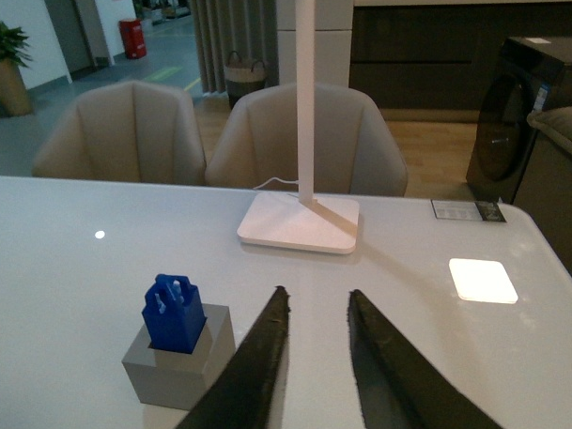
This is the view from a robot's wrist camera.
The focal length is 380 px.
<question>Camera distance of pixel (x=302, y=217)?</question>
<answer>28.2 inches</answer>
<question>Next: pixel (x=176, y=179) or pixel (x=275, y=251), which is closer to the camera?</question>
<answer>pixel (x=275, y=251)</answer>
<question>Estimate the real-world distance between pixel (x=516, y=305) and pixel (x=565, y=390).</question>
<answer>5.3 inches</answer>
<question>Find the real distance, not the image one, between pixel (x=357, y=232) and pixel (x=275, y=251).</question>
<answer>6.4 inches</answer>
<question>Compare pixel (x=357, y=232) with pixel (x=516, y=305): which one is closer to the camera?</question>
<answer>pixel (x=516, y=305)</answer>
